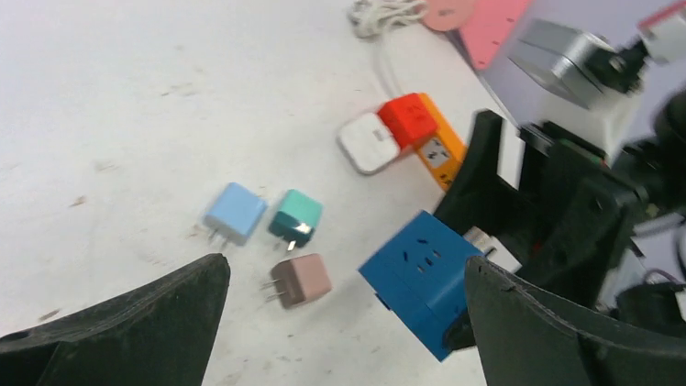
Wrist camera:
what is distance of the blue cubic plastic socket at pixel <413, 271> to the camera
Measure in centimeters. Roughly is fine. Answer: around 23 cm
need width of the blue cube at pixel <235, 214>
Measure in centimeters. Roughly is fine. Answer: around 4 cm
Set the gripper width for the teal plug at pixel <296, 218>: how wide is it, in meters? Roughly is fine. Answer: around 0.04 m
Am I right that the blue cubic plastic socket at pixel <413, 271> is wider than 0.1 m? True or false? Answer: false
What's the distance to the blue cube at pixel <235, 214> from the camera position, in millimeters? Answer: around 359 mm
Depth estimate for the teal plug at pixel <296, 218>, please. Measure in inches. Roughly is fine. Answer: around 15 in
